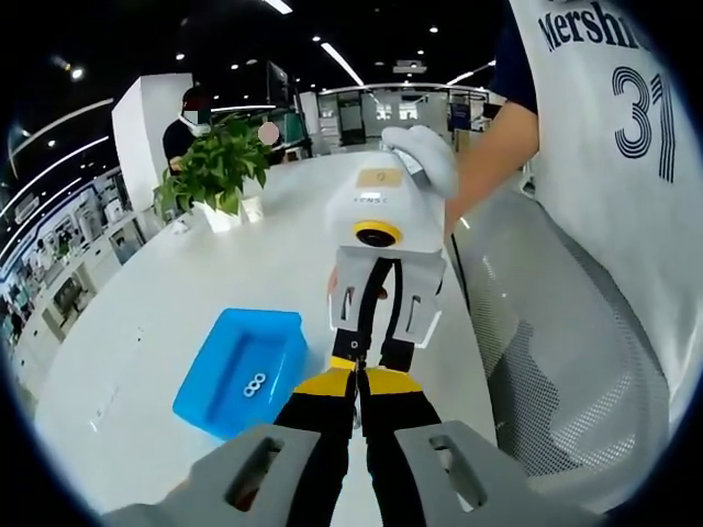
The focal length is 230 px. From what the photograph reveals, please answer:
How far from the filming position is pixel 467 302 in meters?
0.331

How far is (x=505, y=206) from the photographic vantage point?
300 mm

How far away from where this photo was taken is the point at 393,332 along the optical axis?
156 millimetres

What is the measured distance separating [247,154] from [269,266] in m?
0.336

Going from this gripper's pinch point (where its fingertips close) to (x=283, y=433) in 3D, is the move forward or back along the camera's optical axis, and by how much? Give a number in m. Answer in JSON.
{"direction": "back", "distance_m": 0.062}

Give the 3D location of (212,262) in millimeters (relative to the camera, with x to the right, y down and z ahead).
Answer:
(-355, -5, 500)

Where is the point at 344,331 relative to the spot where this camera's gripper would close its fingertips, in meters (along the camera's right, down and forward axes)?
(-0.012, -0.009, 0.054)

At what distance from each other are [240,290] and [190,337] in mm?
134

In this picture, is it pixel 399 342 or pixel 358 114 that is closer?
pixel 399 342

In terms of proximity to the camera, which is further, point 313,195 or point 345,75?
point 345,75

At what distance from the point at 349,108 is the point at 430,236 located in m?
6.044

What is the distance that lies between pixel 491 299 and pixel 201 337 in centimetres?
45.8

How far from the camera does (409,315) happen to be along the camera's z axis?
0.157 meters

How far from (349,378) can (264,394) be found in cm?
18.8

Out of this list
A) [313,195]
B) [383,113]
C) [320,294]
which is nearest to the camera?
[320,294]

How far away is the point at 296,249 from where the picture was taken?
0.496 m

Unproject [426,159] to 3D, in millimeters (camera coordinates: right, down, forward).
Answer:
(41, -60, 119)

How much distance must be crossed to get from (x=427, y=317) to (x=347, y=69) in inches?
226.62

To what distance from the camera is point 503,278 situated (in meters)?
0.291

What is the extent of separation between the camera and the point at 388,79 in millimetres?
4220

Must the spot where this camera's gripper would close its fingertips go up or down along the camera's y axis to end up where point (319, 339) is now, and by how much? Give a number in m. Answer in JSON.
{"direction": "down", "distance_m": 0.041}

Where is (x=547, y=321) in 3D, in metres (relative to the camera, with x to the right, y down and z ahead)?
(0.224, 0.066, 0.196)

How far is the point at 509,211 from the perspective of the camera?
29.3cm

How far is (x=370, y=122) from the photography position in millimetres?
4945

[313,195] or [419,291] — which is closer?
[419,291]

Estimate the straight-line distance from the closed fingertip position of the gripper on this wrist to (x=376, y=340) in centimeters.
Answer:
17.5

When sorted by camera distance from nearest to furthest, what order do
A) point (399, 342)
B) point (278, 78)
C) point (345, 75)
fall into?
point (399, 342)
point (278, 78)
point (345, 75)
